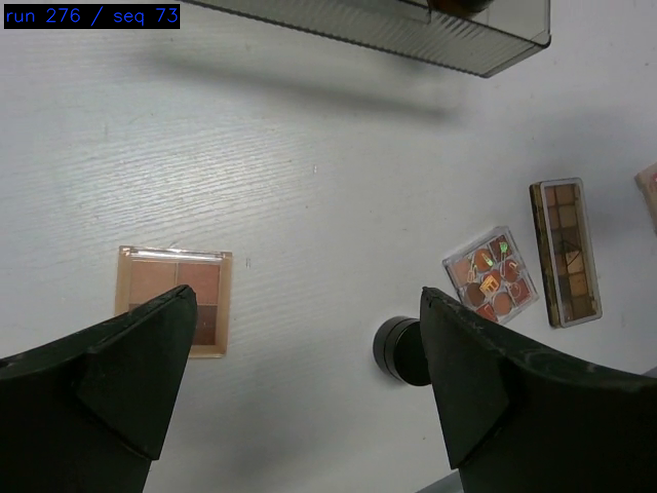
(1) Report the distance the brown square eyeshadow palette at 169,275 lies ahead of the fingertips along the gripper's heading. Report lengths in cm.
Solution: 6.6 cm
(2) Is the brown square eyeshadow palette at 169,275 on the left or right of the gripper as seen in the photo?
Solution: left
